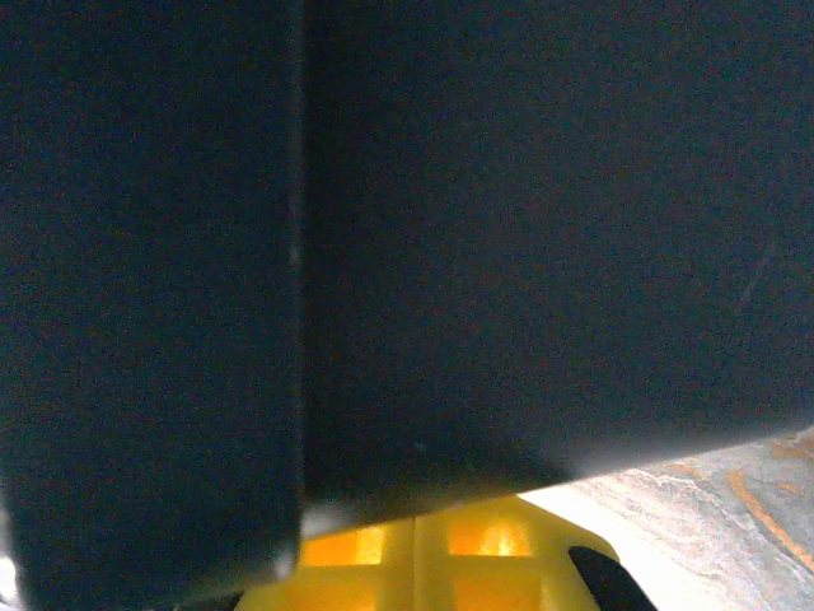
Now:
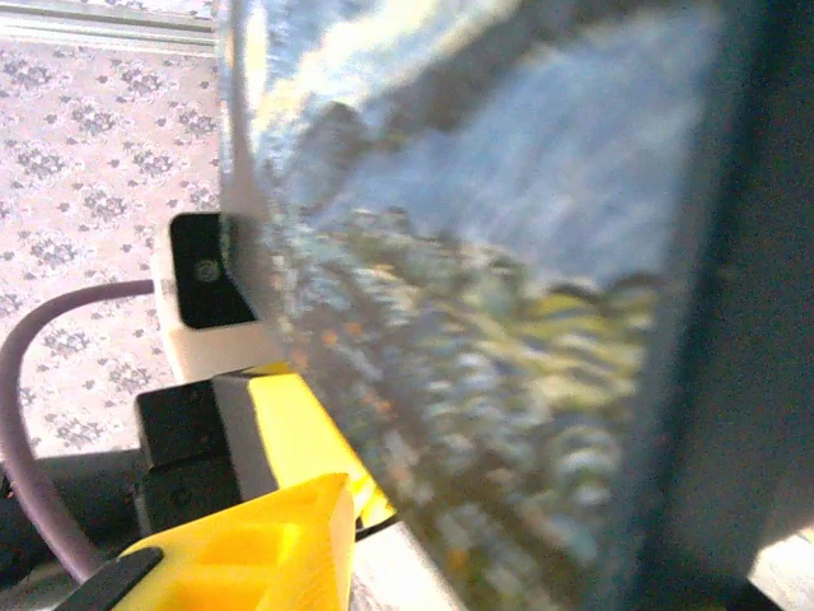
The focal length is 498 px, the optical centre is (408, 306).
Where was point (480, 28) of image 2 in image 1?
out of view
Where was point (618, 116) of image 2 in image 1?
out of view
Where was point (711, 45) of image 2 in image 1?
out of view
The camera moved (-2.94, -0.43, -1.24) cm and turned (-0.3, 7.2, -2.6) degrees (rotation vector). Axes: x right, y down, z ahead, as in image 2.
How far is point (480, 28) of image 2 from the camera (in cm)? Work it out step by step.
Same point in image 1: out of view, so can't triangulate
Estimated depth: about 4.2 cm
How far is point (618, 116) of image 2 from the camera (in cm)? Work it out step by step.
Same point in image 1: out of view, so can't triangulate
Estimated depth: about 3.2 cm
